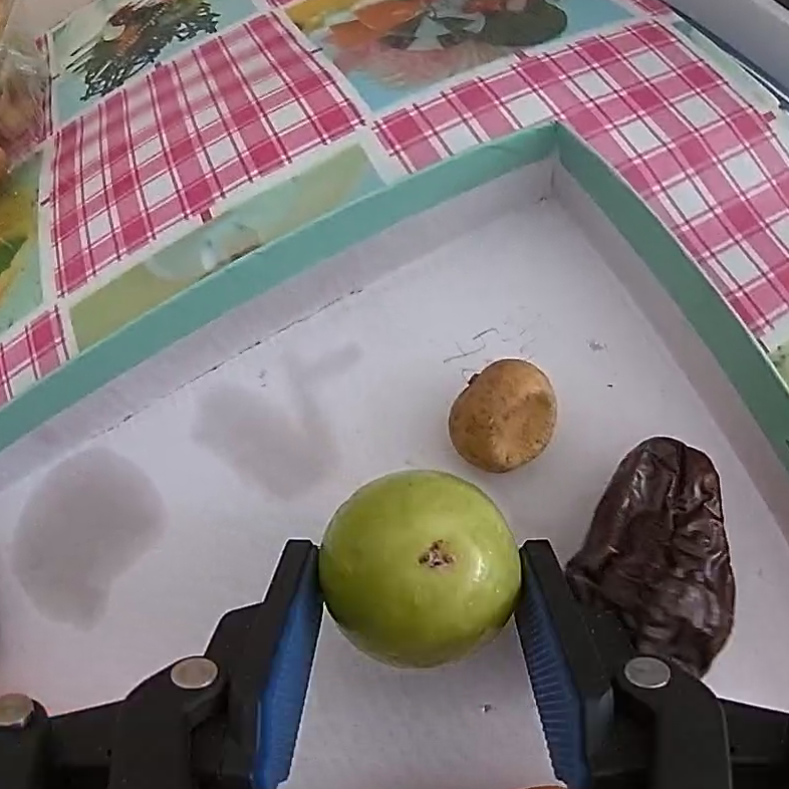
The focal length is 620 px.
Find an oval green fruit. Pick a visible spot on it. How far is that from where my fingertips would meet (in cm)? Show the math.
Where the fingertips would meet: at (417, 569), depth ≈ 12.9 cm
Oval green fruit: at (417, 554), depth ≈ 9.6 cm
Ahead = object depth − fingertip depth = 9.6 − 12.9 = -3.3 cm
Right of the fingertips ≈ 0.0 cm
Down from the fingertips ≈ -1.2 cm
Distance = √(ahead² + right² + down²) = √((-3.3)² + 0.0² + (-1.2)²) = 3.5 cm
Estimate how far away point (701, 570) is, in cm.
10.9
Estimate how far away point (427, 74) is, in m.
0.198
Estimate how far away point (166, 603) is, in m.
0.150
